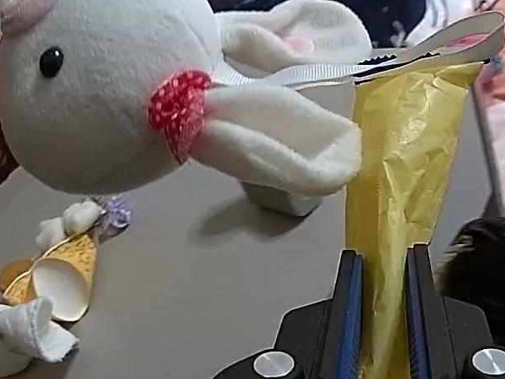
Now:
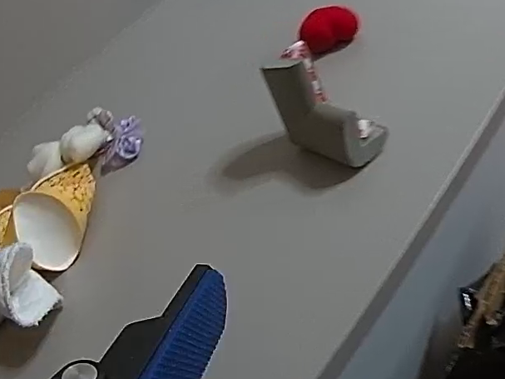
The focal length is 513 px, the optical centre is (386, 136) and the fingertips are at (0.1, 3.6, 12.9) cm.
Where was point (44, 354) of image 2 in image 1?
out of view
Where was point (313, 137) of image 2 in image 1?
[266, 197]
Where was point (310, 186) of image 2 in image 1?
[268, 235]
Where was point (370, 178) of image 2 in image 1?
[313, 225]
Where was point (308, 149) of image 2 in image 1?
[264, 207]
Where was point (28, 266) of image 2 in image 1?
[49, 317]
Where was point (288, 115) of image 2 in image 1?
[244, 181]
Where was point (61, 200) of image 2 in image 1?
[70, 263]
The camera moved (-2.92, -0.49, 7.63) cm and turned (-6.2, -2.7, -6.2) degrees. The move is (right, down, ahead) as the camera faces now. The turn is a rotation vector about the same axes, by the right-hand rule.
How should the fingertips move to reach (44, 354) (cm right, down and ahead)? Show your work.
In image 1: out of view, so can't triangulate
Estimated depth: about 22.8 cm
Right of the camera: about -19.8 cm
Down from the camera: about 12.6 cm
From the fingertips = (right, down, depth) - fingertips = (-19.8, 12.6, 22.8) - (0.1, 3.6, 12.9) = (-19.9, 9.0, 9.9) cm
Between the fingers? no
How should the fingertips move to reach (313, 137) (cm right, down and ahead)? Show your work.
In image 1: (266, 197)
Lens distortion: too large to triangulate
Estimated depth: about 29.0 cm
Right of the camera = (x - centre x) * depth / focal length = (313 - 386) * 29.0 / 513 = -4.1 cm
Down from the camera = (y - centre y) * depth / focal length = (137 - 136) * 29.0 / 513 = 0.1 cm
From the fingertips = (right, down, depth) - fingertips = (-4.1, 0.1, 29.0) - (0.1, 3.6, 12.9) = (-4.2, -3.5, 16.1) cm
Between the fingers? no
